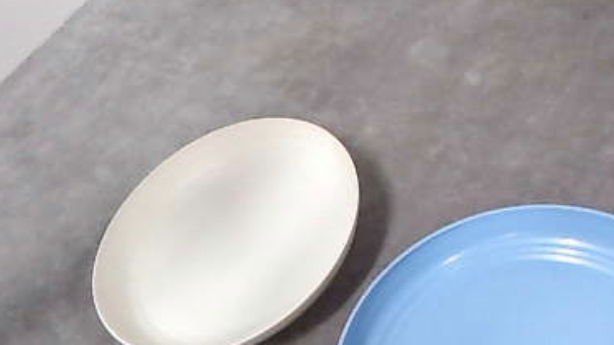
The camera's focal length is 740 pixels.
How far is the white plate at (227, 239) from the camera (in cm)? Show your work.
Actual size ≈ 19.7 cm
Opposite edges: (123, 344), (331, 137)
Size in pixels = √((331 - 123)² + (344 - 137)²) = 293 px
Distance from the camera = focal length × actual size / size in pixels = 740 × 19.7 / 293 = 49.8 cm
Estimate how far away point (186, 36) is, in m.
0.714
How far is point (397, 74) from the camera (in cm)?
56.8
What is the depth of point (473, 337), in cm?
40.3
